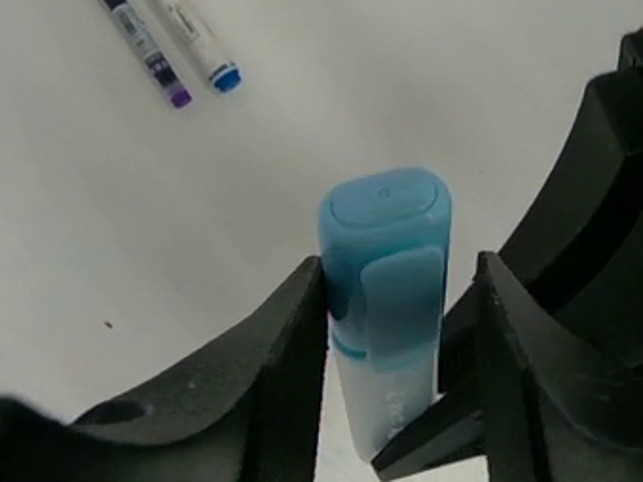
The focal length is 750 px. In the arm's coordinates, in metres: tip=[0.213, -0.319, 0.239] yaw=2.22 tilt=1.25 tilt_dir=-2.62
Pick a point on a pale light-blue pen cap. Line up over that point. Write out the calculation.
Pale light-blue pen cap: at (385, 260)
Spot straight below the gripper: (396, 270)
Gap right in the picture ≈ -0.009 m
Gap up in the picture ≈ -0.004 m
Picture right, in the arm's axes = (cos(yaw), sin(yaw)) = (cos(2.22), sin(2.22)) = (-0.605, 0.797)
Picture up, in the arm's axes = (-sin(yaw), cos(yaw)) = (-0.797, -0.605)
Move = gap right × picture right + gap up × picture up = -0.009 × (-0.605, 0.797) + (-0.004) × (-0.797, -0.605) = (0.009, -0.005) m
New position = tip + move = (0.213, -0.319) + (0.009, -0.005) = (0.222, -0.324) m
Length of the move = √(0.009² + (-0.005)²) = 0.010 m
Already lined up (within 0.02 m)? 0.010 < 0.02, so yes
